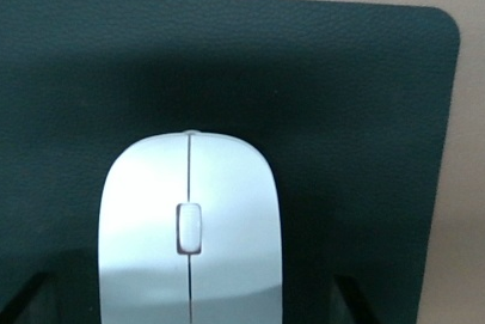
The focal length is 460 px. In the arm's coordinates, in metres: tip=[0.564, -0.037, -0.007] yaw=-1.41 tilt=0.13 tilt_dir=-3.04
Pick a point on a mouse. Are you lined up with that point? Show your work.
Mouse: pixel (190, 233)
Going straight down, the gripper lands at: (195, 285)
Error right in the image ≈ 0.000 m
Error up in the image ≈ 0.027 m
Image right, in the arm's axes = (cos(yaw), sin(yaw)) = (cos(-1.41), sin(-1.41)) = (0.160, -0.987)
Image up, in the arm's axes = (-sin(yaw), cos(yaw)) = (0.987, 0.160)
Move = error right × image right + error up × image up = 0.000 × (0.160, -0.987) + 0.027 × (0.987, 0.160) = (0.027, 0.004) m
Target = tip + move = (0.564, -0.037) + (0.027, 0.004) = (0.591, -0.033) m
Length of the move = √(0.027² + 0.004²) = 0.027 m
Lined up (within 0.02 m)? 0.027 ≥ 0.02, so no
